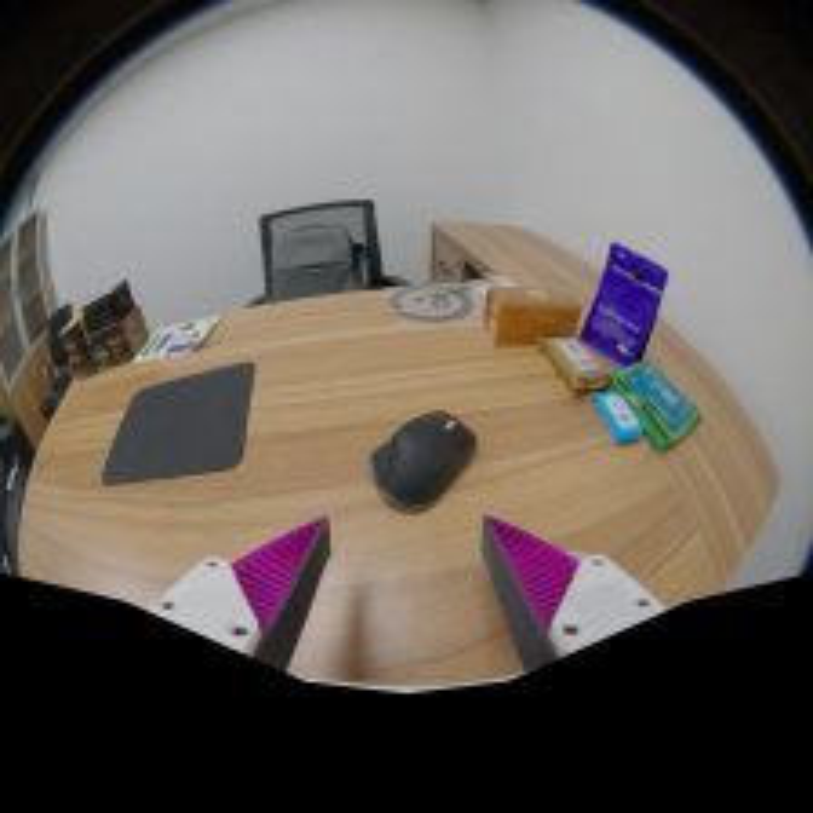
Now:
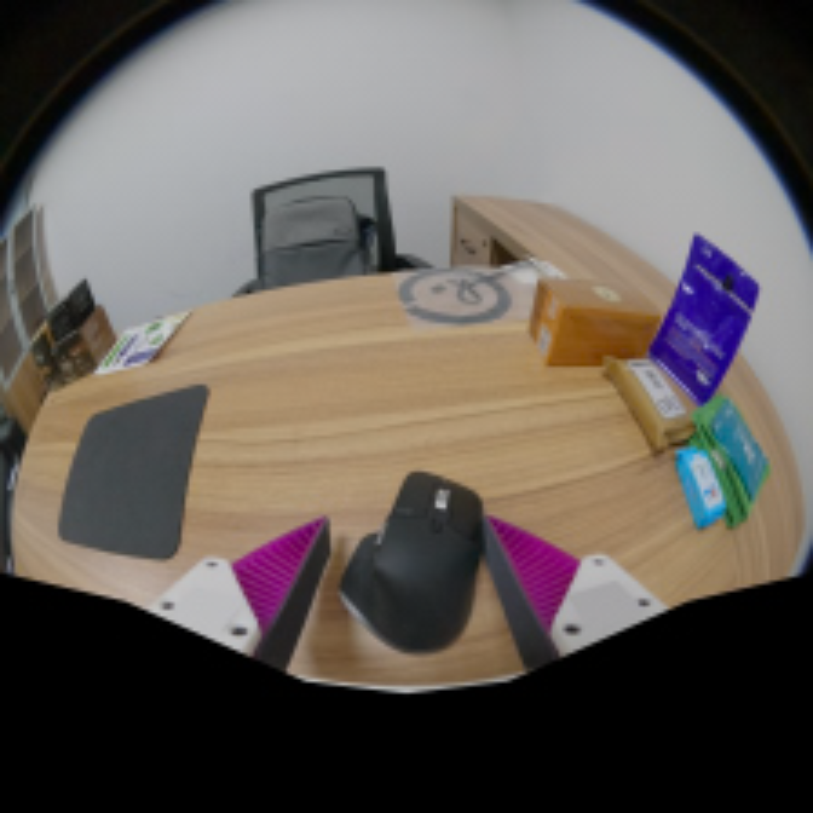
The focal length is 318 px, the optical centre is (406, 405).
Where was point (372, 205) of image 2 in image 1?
[362, 233]
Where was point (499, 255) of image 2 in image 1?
[468, 274]
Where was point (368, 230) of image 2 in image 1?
[360, 255]
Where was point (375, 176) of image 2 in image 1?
[365, 207]
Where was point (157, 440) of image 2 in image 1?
[216, 398]
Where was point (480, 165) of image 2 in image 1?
[457, 192]
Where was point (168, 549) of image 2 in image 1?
[232, 463]
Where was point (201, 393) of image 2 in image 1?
[250, 367]
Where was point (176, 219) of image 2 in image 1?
[179, 238]
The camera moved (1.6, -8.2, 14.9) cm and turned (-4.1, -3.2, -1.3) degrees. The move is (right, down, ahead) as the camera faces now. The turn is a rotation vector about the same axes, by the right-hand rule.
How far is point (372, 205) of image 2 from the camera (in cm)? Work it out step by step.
Same point in image 1: (362, 233)
Lens distortion: too large to triangulate
Depth by eye ≈ 81.8 cm
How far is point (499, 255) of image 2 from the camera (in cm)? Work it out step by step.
Same point in image 1: (468, 274)
Lens distortion: too large to triangulate
Depth by eye ≈ 79.6 cm
